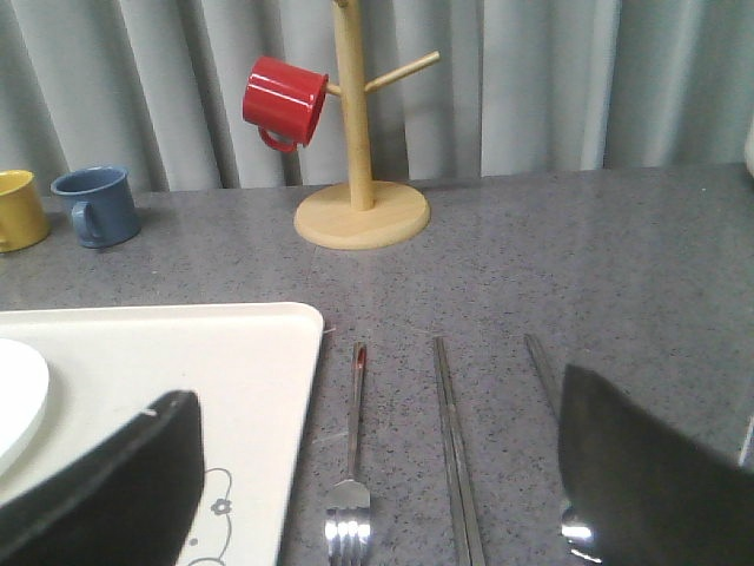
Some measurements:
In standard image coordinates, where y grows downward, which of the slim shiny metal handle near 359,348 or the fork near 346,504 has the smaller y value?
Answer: The slim shiny metal handle.
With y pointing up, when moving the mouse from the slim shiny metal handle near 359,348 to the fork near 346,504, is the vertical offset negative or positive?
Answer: Negative.
